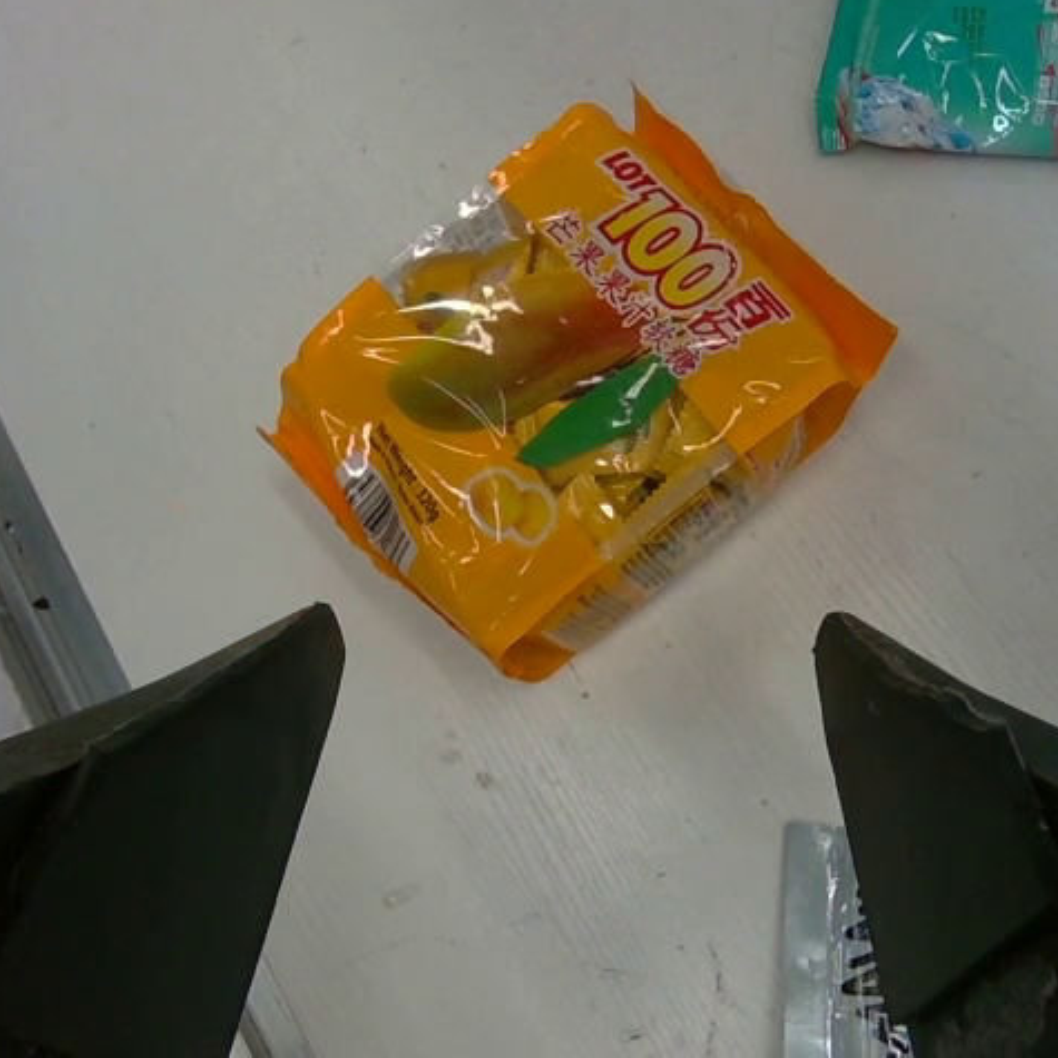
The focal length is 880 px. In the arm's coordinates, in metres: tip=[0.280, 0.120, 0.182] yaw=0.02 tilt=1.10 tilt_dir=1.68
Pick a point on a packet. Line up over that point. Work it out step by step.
Packet: pixel (595, 361)
Where the gripper would land: (669, 678)
Error right in the image ~ -0.016 m
Error up in the image ~ 0.094 m
Image right, in the arm's axes = (cos(yaw), sin(yaw)) = (cos(0.02), sin(0.02)) = (1.000, 0.020)
Image up, in the arm's axes = (-sin(yaw), cos(yaw)) = (-0.020, 1.000)
Move = error right * image right + error up * image up = -0.016 * (1.000, 0.020) + 0.094 * (-0.020, 1.000) = (-0.018, 0.094) m
Goal = tip + move = (0.280, 0.120) + (-0.018, 0.094) = (0.262, 0.214) m
Distance to move = sqrt((-0.018)**2 + 0.094**2) = 0.096 m
Lined up already (within 0.02 m)? 0.096 >= 0.02, so no
